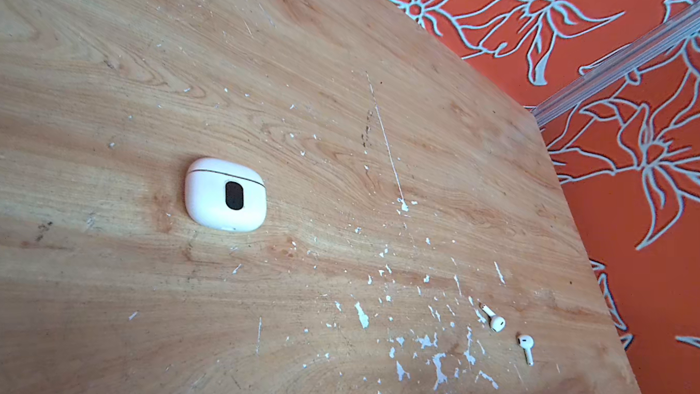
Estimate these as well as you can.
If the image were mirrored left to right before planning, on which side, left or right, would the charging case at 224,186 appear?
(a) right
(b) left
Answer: a
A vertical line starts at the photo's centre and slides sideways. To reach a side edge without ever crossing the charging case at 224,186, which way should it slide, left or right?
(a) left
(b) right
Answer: b
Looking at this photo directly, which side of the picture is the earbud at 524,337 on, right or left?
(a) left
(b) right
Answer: b
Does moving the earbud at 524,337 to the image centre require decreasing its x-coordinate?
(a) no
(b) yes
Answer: b
